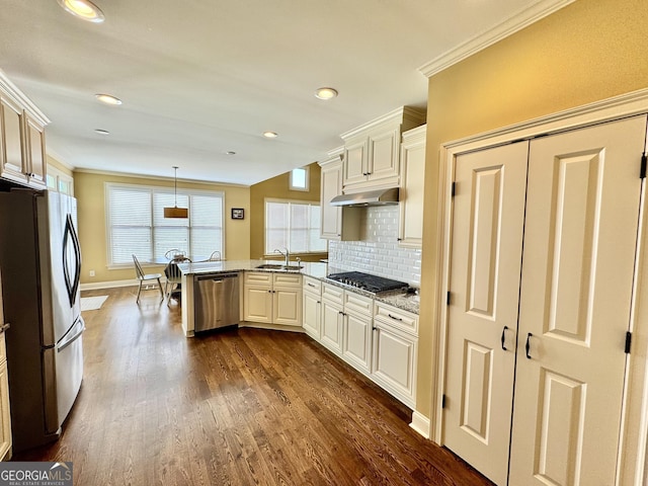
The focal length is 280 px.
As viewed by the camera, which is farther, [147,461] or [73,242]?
[73,242]

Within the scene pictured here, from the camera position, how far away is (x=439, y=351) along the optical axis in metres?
1.87

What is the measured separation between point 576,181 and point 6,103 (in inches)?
135

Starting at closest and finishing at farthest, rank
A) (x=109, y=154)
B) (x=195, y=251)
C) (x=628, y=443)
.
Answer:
(x=628, y=443) < (x=109, y=154) < (x=195, y=251)

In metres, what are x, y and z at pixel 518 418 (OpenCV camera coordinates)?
(1.04, 0.94, 1.50)

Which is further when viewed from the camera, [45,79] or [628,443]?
[45,79]

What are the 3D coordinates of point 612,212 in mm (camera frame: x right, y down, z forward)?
(1213, -130, 1178)

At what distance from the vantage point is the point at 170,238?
683cm

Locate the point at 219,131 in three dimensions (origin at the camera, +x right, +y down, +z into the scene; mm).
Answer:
(-1193, -1273, 3184)

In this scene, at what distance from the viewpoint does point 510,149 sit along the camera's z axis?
4.91 feet

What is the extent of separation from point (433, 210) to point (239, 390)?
2242 mm

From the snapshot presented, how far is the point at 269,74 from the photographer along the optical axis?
196 centimetres

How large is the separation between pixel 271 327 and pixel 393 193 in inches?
102

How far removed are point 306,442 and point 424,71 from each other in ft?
8.65

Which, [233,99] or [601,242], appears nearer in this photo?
[601,242]

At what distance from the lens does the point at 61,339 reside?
200 cm

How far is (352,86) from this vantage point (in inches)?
83.5

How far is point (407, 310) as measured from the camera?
2.18 meters

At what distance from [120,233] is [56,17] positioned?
590 cm

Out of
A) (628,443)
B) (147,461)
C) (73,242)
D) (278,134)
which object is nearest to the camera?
(628,443)

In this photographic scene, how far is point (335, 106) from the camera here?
2484mm

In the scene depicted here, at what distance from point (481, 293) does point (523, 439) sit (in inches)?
30.6

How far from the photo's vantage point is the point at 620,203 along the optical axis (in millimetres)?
1158
